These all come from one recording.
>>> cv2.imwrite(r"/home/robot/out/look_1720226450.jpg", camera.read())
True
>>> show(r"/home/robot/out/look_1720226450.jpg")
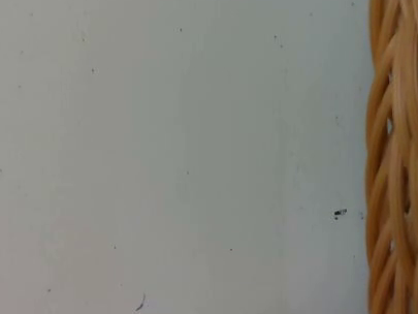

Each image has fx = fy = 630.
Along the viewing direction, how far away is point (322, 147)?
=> 25.8 centimeters
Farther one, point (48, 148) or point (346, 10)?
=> Point (346, 10)
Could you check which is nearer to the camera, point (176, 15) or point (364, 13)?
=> Point (176, 15)
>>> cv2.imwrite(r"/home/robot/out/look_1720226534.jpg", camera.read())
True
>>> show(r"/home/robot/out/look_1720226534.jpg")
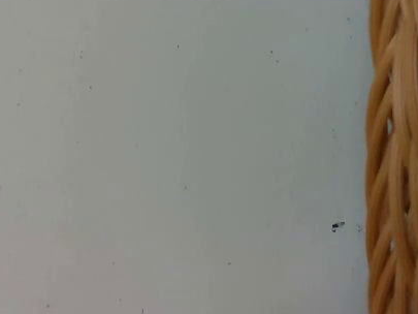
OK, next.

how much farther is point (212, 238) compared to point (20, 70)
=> 3.5 centimeters
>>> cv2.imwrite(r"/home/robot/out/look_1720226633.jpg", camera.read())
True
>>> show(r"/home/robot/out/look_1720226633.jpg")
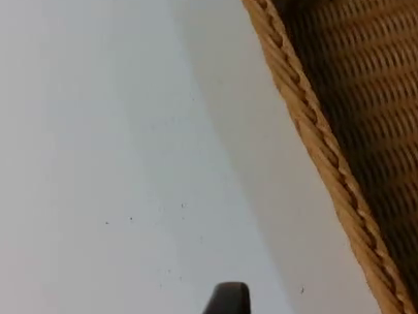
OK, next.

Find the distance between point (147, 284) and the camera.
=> 36.5 centimeters
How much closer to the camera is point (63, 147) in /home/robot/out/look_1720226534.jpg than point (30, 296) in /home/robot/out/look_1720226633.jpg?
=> 14.5 centimeters
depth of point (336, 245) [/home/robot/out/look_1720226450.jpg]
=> 26.5 centimeters
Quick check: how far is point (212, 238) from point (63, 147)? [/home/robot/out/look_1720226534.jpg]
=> 6.5 centimeters
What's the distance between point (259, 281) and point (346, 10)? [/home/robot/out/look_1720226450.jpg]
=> 11.6 centimeters
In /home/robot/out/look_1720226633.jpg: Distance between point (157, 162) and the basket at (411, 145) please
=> 16.8 centimeters
